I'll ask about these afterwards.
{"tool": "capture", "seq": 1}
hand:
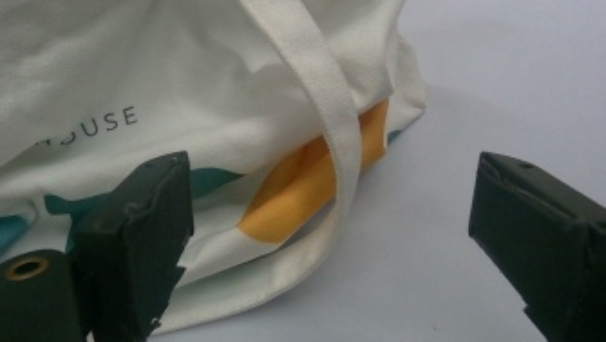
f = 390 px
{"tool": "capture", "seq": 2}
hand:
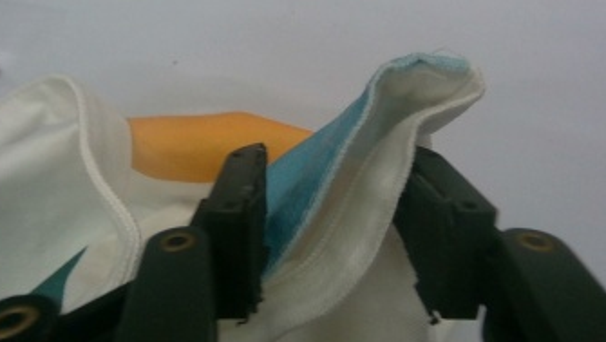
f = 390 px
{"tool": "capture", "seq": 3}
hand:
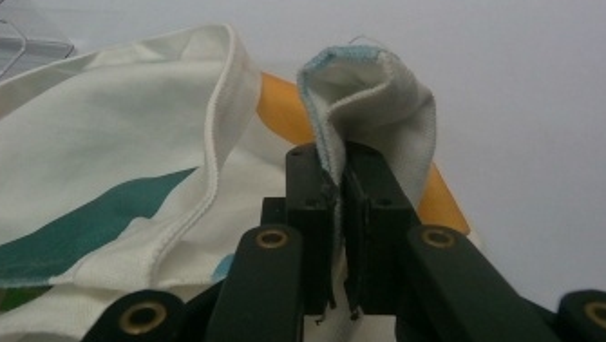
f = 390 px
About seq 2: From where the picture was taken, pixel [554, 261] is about 0.064 m away.
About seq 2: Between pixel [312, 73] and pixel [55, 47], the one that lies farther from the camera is pixel [55, 47].
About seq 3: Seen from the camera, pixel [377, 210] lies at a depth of 0.077 m.
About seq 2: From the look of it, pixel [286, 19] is 0.244 m from the camera.
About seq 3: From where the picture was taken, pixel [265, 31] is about 0.330 m away.
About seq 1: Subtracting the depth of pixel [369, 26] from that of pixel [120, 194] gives -0.098 m.
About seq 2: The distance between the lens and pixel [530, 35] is 0.209 m.
